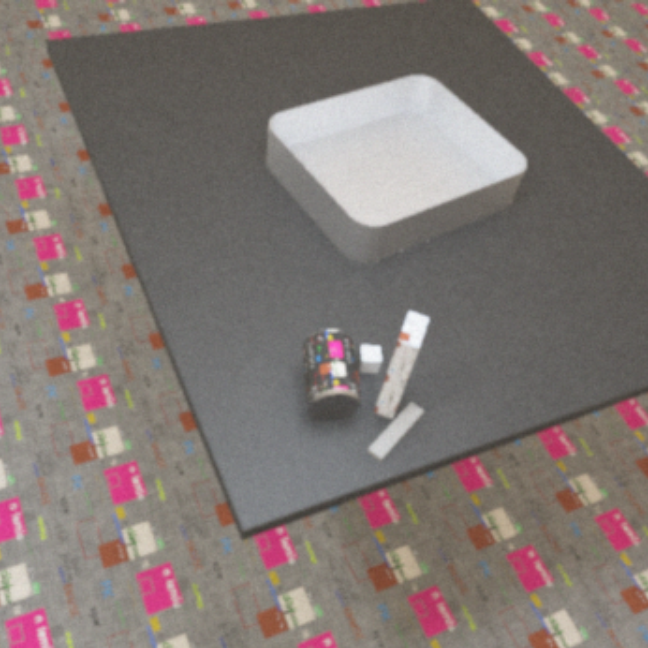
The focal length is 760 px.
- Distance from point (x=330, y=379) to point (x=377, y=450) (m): 0.119m
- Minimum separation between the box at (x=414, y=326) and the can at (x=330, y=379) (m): 0.026m
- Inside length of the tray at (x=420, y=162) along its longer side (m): 0.382m
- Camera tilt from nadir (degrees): 40 degrees
